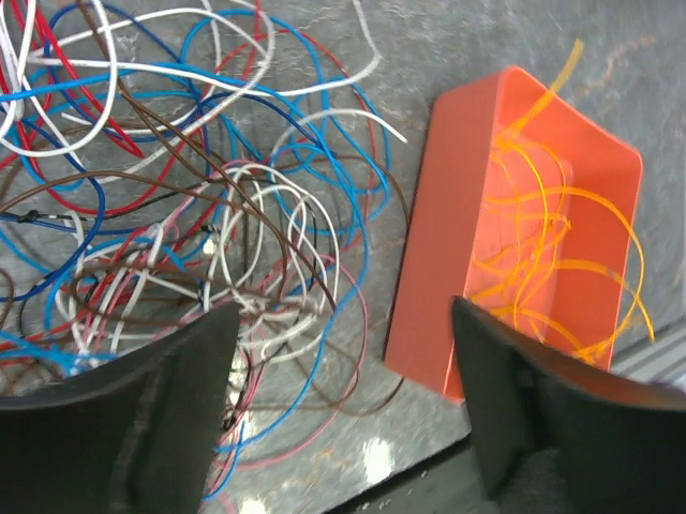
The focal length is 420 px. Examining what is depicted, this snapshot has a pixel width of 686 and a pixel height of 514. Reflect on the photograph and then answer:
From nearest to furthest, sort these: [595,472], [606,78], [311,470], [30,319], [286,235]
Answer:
1. [595,472]
2. [30,319]
3. [286,235]
4. [311,470]
5. [606,78]

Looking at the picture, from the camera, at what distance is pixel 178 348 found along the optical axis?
9.8cm

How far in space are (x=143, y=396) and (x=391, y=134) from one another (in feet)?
0.764

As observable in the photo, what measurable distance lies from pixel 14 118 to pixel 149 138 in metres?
0.050

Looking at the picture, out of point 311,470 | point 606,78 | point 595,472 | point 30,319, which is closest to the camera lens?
point 595,472

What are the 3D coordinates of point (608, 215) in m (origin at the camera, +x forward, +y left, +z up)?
(0.349, -0.218, 0.036)

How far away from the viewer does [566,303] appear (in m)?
0.367

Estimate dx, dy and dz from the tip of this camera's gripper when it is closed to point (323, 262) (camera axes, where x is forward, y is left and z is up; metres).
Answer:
(0.103, 0.014, 0.016)

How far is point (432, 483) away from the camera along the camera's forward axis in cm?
31.9

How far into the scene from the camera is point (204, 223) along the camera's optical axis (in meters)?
0.214

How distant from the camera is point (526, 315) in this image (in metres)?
0.361

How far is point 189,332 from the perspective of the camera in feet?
0.360

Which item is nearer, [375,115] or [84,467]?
[84,467]

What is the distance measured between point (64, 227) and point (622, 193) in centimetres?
38.6

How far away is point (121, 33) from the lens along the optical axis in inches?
7.50

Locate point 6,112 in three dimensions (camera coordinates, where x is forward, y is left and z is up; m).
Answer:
(0.161, 0.132, 0.056)

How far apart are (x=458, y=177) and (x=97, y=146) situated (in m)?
0.192

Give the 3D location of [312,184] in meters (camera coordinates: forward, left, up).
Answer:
(0.245, 0.021, 0.043)

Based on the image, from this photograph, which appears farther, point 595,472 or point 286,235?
point 286,235

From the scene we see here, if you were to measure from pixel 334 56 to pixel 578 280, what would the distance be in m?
0.274

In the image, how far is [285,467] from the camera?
252 mm

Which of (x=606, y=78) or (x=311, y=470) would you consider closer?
(x=311, y=470)

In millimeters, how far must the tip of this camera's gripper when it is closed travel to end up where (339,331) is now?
119

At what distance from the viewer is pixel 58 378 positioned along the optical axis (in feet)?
0.610

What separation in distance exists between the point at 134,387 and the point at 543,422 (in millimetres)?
76

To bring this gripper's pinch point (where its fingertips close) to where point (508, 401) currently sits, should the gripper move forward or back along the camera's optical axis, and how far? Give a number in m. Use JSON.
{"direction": "back", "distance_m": 0.056}

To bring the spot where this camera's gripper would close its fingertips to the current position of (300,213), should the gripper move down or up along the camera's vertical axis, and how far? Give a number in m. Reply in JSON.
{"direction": "up", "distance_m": 0.044}
